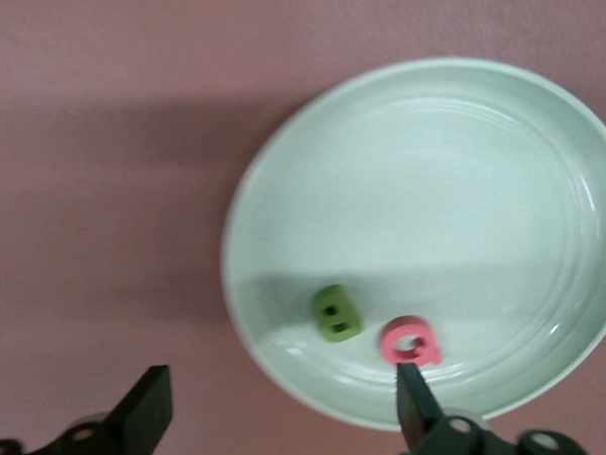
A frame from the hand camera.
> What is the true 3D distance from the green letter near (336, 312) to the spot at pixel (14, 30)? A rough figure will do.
Roughly 21 cm in a straight line.
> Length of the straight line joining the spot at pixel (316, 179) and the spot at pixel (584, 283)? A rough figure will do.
About 15 cm, straight-line.
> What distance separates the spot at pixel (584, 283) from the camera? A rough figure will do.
Roughly 20 cm.
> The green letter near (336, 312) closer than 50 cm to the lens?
yes
